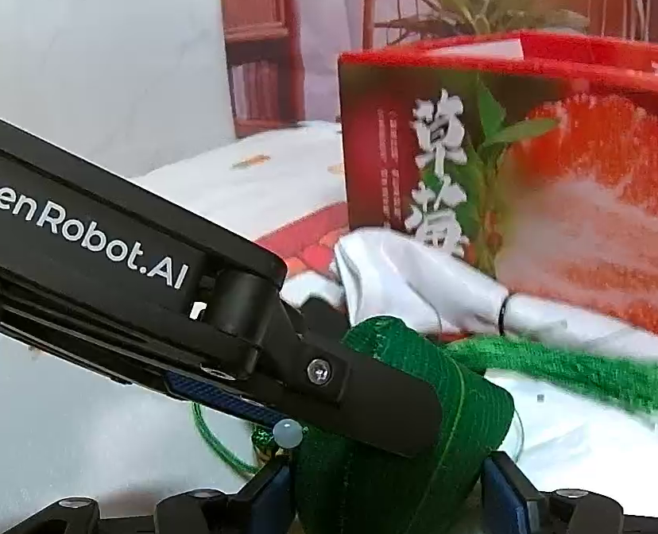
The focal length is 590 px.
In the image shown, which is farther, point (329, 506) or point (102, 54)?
point (102, 54)

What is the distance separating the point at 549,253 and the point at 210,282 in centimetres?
18.8

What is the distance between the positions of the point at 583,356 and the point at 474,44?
0.259 meters

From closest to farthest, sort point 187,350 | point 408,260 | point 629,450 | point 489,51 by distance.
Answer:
point 187,350
point 629,450
point 408,260
point 489,51

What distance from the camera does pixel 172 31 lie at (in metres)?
1.175

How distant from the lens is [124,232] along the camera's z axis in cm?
9.4

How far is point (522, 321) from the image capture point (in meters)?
0.249

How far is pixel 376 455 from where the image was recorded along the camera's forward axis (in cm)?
14.5

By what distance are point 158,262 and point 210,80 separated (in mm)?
1222

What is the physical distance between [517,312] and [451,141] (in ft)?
0.271

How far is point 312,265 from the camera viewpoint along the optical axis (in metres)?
0.372

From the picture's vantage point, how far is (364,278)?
26.9 centimetres

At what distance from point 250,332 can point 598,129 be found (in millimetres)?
175

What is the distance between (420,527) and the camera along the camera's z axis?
5.55 inches

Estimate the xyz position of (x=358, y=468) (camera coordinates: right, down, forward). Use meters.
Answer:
(0.007, 0.051, 0.146)

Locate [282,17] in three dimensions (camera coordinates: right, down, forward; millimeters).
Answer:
(-85, -420, 937)

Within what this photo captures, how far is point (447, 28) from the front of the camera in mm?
756

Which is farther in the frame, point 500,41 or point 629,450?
point 500,41

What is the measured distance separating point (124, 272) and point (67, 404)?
204 millimetres

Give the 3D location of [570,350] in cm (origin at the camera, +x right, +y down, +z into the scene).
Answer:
(10.1, 3.4, 23.3)

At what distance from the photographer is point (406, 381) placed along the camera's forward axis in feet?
0.457

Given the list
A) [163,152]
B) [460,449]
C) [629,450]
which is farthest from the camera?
[163,152]
